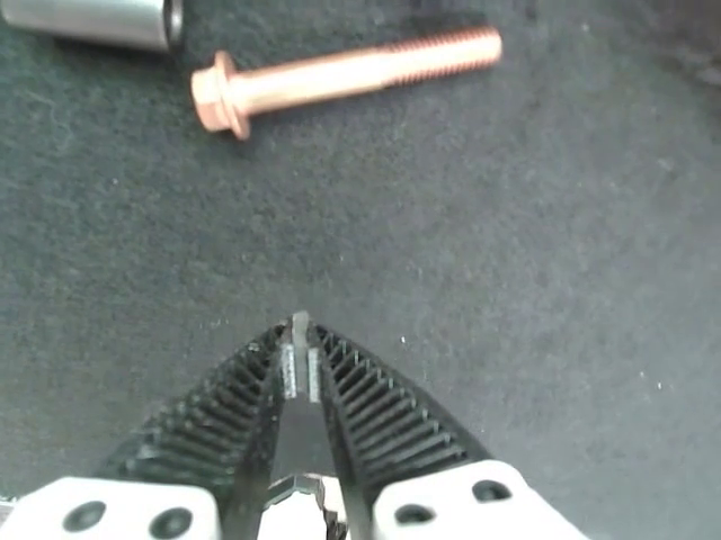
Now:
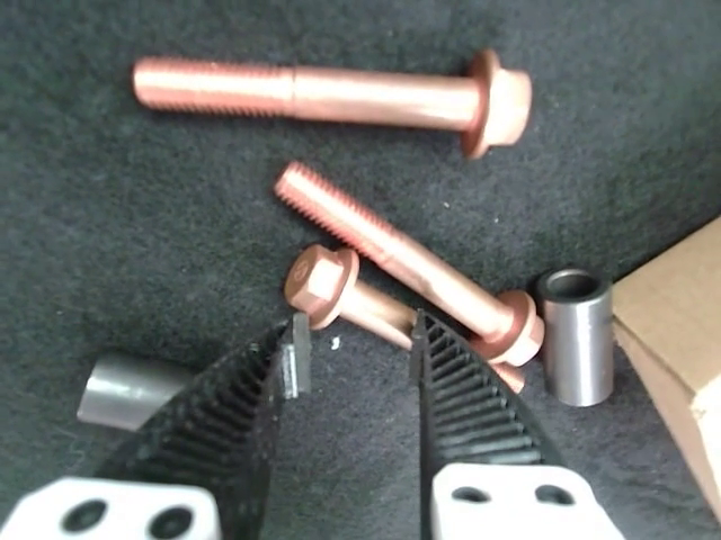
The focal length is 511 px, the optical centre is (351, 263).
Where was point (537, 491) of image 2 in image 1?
on the gripper
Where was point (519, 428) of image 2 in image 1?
on the gripper
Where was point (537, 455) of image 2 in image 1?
on the gripper
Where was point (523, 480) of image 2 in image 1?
on the gripper
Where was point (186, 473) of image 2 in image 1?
on the gripper
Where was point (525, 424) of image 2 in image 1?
on the gripper
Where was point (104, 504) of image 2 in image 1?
on the gripper
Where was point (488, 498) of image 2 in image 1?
on the gripper
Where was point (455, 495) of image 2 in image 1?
on the gripper
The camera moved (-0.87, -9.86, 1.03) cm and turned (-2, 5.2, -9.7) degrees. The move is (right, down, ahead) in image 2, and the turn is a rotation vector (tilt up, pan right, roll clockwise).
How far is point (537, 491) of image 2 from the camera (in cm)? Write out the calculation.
In image 1: it moves with the camera, so can't triangulate
Estimated depth: about 7.7 cm
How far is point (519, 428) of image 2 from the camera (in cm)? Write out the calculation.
In image 1: it moves with the camera, so can't triangulate
Estimated depth: about 9.0 cm
